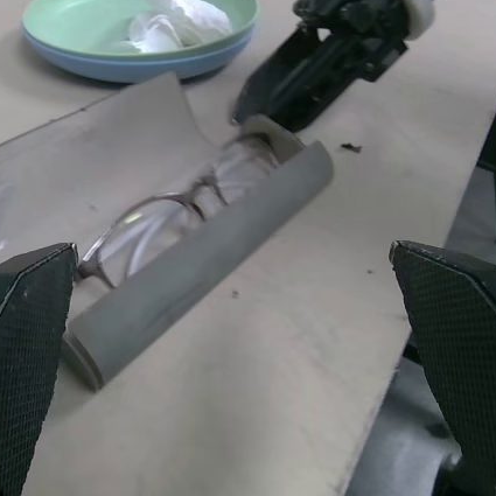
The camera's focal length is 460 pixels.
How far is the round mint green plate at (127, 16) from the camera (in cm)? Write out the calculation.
Real span: about 17.6 cm
Edge pixels: (23, 16), (256, 16)
Apparent span = 256 - 23 = 233 px
Depth = focal length * real span / apparent span = 460 * 17.6 / 233 = 34.7 cm
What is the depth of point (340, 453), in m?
0.150
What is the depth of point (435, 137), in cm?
28.1
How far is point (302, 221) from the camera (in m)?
0.229
